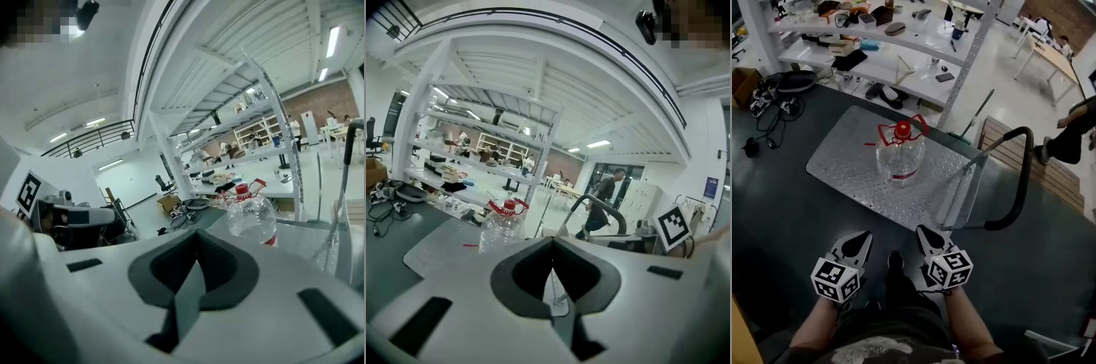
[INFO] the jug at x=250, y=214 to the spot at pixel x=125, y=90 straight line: 5.9 metres.
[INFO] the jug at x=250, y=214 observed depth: 0.4 metres.
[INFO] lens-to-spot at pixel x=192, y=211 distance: 2.0 metres.
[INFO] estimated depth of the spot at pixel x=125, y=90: 3.6 metres.
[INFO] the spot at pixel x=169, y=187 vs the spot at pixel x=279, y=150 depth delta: 4.7 metres.
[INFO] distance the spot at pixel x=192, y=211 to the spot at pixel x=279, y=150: 1.7 metres.
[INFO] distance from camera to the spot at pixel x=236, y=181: 1.6 metres.
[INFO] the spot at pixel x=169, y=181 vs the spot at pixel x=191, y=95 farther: The spot at pixel x=169, y=181.
